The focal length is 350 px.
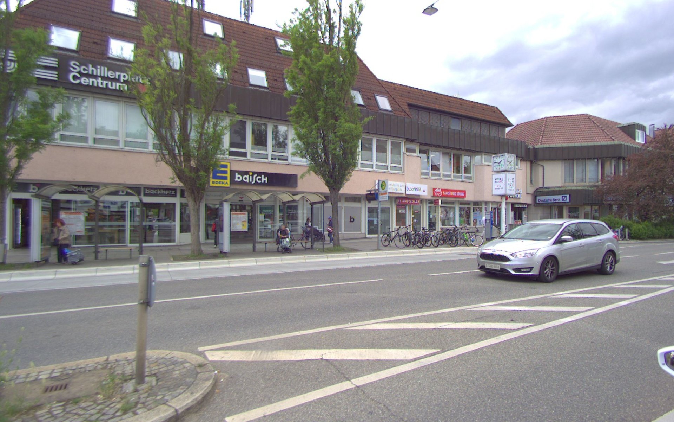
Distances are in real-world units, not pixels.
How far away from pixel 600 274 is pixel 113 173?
19.6 metres

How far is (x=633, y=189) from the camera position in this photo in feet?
89.4

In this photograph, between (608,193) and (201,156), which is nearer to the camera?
(201,156)

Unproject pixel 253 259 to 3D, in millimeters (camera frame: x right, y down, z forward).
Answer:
(-3271, 1671, 13096)

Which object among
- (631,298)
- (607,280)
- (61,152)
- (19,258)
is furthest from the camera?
(61,152)

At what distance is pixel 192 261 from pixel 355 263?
5707mm

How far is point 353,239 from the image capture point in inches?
859

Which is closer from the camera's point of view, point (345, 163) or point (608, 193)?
point (345, 163)

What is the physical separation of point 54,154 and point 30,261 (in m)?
5.79

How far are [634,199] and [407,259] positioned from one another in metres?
24.4

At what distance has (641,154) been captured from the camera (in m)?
28.0

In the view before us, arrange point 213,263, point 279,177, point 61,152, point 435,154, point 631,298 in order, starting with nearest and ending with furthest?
point 631,298
point 213,263
point 61,152
point 279,177
point 435,154

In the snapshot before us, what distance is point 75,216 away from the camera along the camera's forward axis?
13.1 metres

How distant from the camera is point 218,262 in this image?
1246cm

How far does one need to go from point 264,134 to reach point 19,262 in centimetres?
1239

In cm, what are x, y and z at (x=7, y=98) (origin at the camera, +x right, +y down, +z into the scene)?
(-1128, -375, 1174)

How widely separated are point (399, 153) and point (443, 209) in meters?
7.52

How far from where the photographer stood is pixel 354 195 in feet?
84.3

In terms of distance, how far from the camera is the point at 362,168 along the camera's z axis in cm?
2354

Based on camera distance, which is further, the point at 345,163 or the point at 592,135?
the point at 592,135

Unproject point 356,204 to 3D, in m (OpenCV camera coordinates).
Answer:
(1.24, -0.62, 25.19)

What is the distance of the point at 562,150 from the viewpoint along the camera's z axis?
3324 cm

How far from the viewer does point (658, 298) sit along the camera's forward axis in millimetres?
6196
